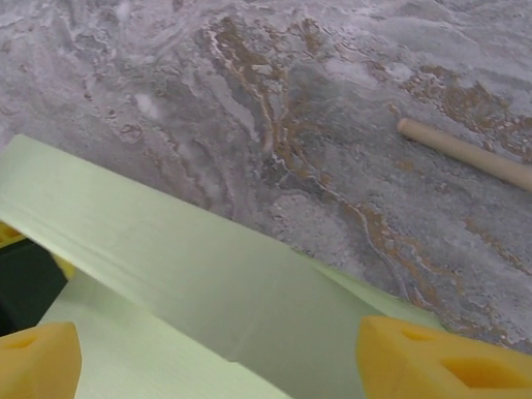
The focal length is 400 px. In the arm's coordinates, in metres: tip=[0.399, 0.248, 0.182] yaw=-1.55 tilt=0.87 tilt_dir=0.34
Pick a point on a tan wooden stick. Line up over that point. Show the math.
Tan wooden stick: pixel (511, 172)
Going straight down, the gripper lands at: (243, 338)
Error right in the image ≈ 0.116 m
Error up in the image ≈ 0.083 m
Image right, in the arm's axes = (cos(yaw), sin(yaw)) = (cos(-1.55), sin(-1.55)) = (0.021, -1.000)
Image up, in the arm's axes = (-sin(yaw), cos(yaw)) = (1.000, 0.021)
Move = error right × image right + error up × image up = 0.116 × (0.021, -1.000) + 0.083 × (1.000, 0.021) = (0.085, -0.114) m
Target = tip + move = (0.399, 0.248) + (0.085, -0.114) = (0.484, 0.134) m
Distance to move = √(0.085² + (-0.114)²) = 0.142 m
Lined up before moving (within 0.02 m)? 0.142 ≥ 0.02, so no
